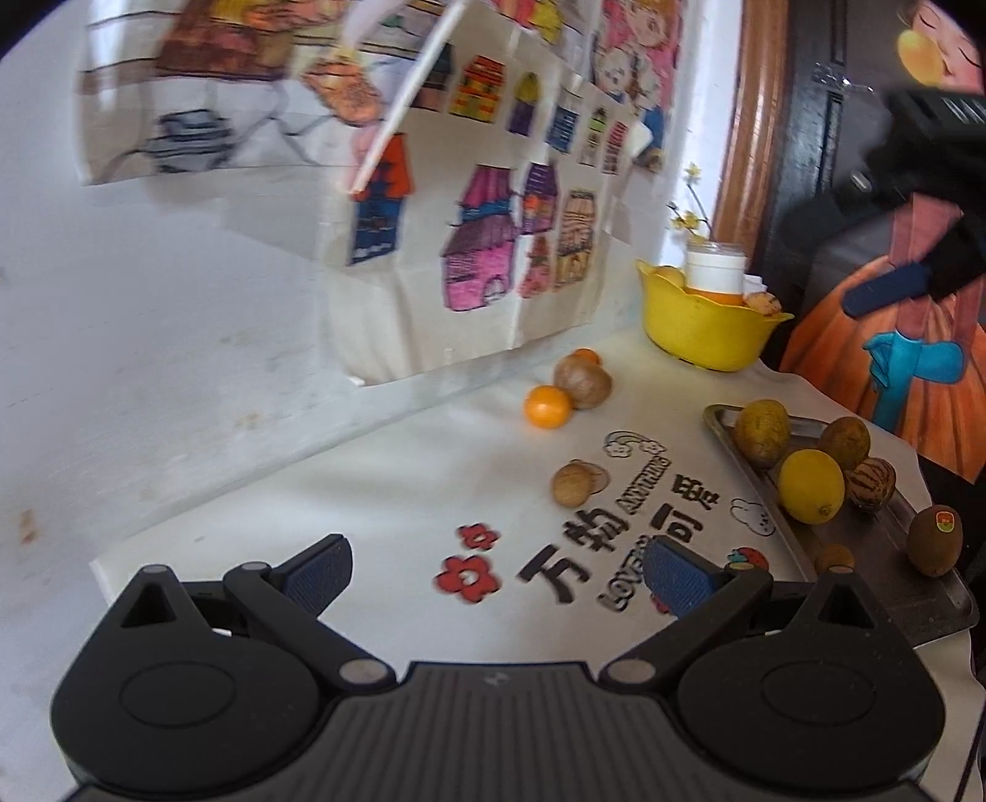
Estimate the offset from the camera to the yellow lemon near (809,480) in cm, expressed along x right, y down, z forward.

22.8, 3.9, 27.5

How is the orange citrus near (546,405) positioned relative to the camera? Give its x, y, z in cm, where the axes are x right, y down, z forward.

3.8, -1.6, 34.7

